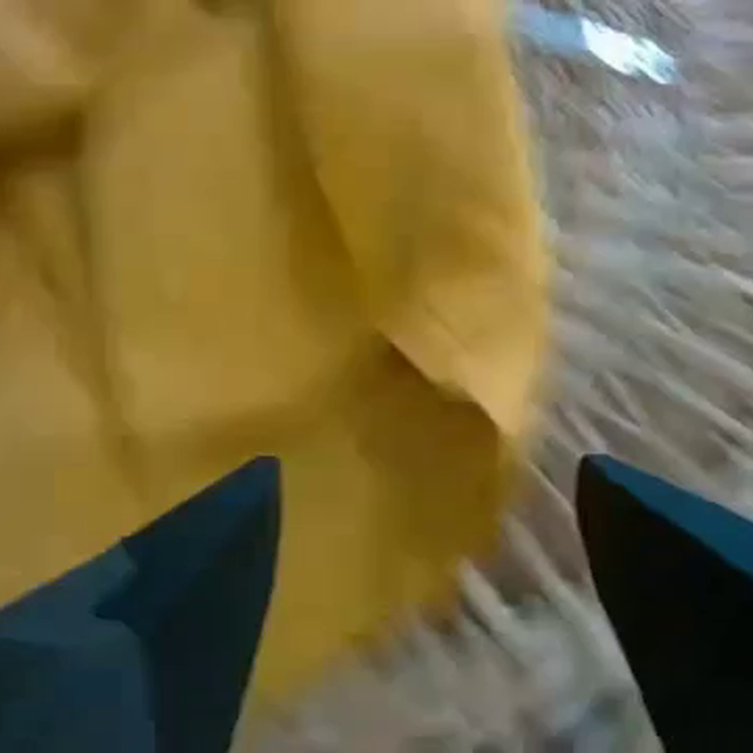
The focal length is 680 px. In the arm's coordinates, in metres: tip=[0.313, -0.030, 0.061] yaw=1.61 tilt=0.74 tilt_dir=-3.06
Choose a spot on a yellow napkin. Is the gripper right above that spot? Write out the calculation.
Yellow napkin: at (149, 220)
Spot straight below the gripper: (440, 549)
Error right in the image ≈ -0.082 m
Error up in the image ≈ 0.092 m
Image right, in the arm's axes = (cos(yaw), sin(yaw)) = (cos(1.61), sin(1.61)) = (-0.039, 0.999)
Image up, in the arm's axes = (-sin(yaw), cos(yaw)) = (-0.999, -0.039)
Move = error right × image right + error up × image up = -0.082 × (-0.039, 0.999) + 0.092 × (-0.999, -0.039) = (-0.089, -0.086) m
Target = tip + move = (0.313, -0.030) + (-0.089, -0.086) = (0.224, -0.116) m
Length of the move = √((-0.089)² + (-0.086)²) = 0.124 m
Lined up (within 0.02 m)? 0.124 ≥ 0.02, so no
